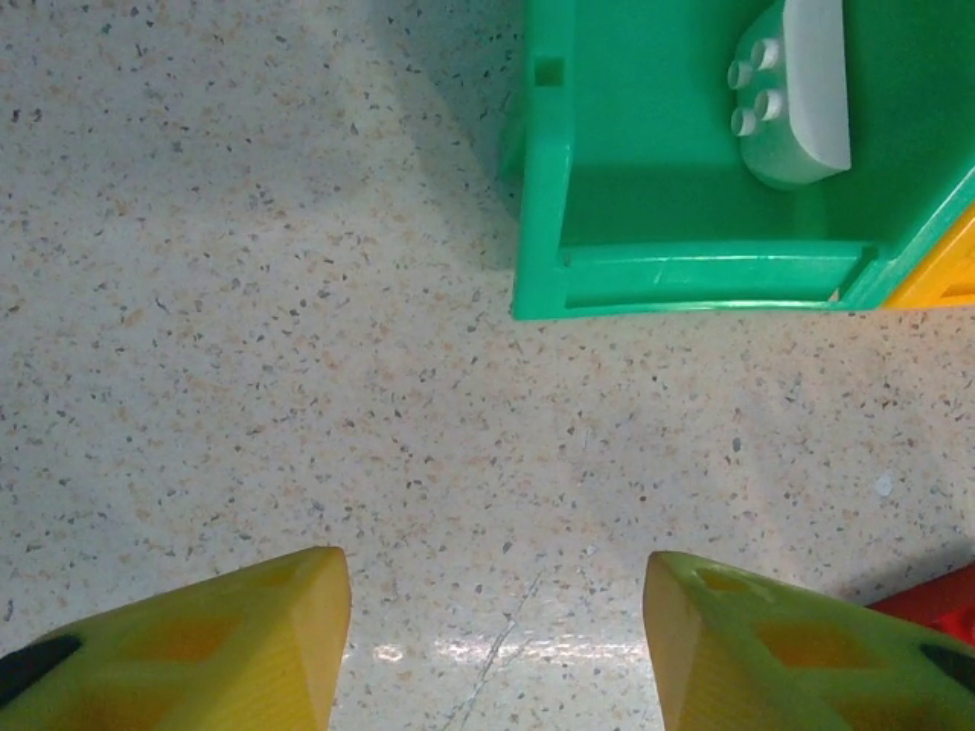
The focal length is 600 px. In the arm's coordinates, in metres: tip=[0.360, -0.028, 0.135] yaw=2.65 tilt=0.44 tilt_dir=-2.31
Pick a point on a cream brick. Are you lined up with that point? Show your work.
Cream brick: pixel (792, 92)
Where the gripper would land: (459, 444)
Error right in the picture ≈ 0.102 m
Error up in the picture ≈ 0.115 m
Picture right, in the arm's axes = (cos(yaw), sin(yaw)) = (cos(2.65), sin(2.65)) = (-0.882, 0.472)
Picture up, in the arm's axes = (-sin(yaw), cos(yaw)) = (-0.472, -0.882)
Move = error right · picture right + error up · picture up = 0.102 · (-0.882, 0.472) + 0.115 · (-0.472, -0.882) = (-0.144, -0.053) m
New position = tip + move = (0.360, -0.028) + (-0.144, -0.053) = (0.216, -0.081) m
Length of the move = √((-0.144)² + (-0.053)²) = 0.153 m
Lined up (within 0.02 m)? 0.153 ≥ 0.02, so no
